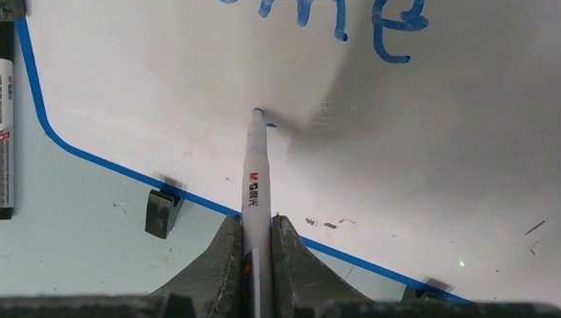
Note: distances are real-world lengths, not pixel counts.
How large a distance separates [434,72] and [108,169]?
19.3cm

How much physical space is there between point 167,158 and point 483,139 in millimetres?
147

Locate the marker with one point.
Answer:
(253, 171)

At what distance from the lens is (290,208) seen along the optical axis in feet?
0.702

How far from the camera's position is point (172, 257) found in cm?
24.4

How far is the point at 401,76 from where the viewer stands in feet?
0.502

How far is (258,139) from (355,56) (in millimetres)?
47

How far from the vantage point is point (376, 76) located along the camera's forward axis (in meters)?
0.155

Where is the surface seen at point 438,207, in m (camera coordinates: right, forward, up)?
(0.071, 0.188, -0.022)

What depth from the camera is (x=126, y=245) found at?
0.245 metres

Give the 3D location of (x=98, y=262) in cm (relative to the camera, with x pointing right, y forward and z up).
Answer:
(-11.1, 24.3, -6.3)

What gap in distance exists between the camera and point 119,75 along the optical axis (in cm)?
18.8

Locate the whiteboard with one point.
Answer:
(522, 119)

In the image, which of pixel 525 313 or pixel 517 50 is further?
pixel 517 50

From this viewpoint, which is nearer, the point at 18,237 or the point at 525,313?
the point at 525,313

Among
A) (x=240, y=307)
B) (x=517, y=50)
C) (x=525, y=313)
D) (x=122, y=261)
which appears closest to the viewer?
(x=525, y=313)

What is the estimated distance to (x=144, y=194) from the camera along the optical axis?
0.813 feet

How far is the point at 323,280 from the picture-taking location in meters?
0.087

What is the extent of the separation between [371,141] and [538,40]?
0.066 meters
